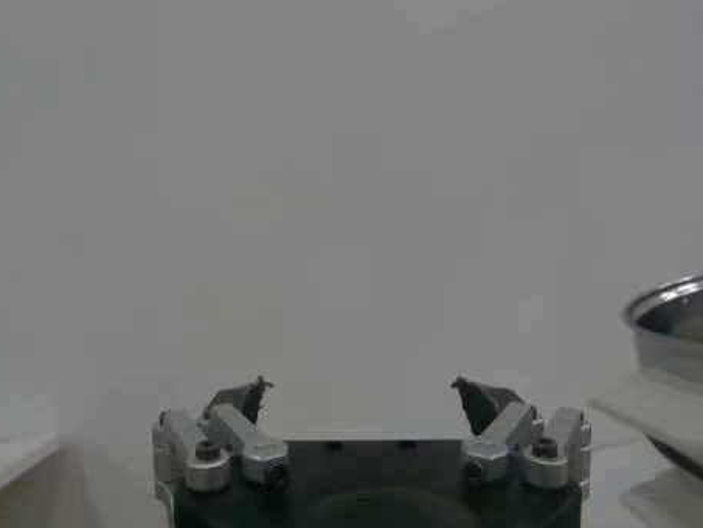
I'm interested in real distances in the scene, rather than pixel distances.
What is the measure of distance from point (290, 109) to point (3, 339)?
460mm

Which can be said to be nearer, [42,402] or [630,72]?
[630,72]

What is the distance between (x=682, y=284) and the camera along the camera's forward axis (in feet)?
1.246

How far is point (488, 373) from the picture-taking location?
24.16 inches

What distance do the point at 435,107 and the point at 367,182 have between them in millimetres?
112

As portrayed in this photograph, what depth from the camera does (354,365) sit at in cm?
61.6

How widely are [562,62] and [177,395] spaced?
0.593 m

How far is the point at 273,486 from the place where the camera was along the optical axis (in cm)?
14.6

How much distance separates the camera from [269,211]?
1.955 ft

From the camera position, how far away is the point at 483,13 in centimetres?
56.5

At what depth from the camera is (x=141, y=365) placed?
0.623 meters

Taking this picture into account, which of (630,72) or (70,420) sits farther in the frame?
(70,420)

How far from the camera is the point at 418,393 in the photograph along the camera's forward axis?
61.9cm

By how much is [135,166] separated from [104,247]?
0.344 ft

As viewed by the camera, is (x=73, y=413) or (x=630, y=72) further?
(x=73, y=413)

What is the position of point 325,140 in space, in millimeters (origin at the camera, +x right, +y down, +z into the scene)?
(-31, -140, 584)

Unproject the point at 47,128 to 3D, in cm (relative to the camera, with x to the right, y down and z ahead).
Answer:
(-36.0, -16.0, 59.0)

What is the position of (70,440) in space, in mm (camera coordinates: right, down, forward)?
(-363, 227, 638)

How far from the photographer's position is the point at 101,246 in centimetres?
60.6

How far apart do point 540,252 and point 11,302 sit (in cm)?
64.5

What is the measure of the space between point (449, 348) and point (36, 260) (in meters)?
0.514
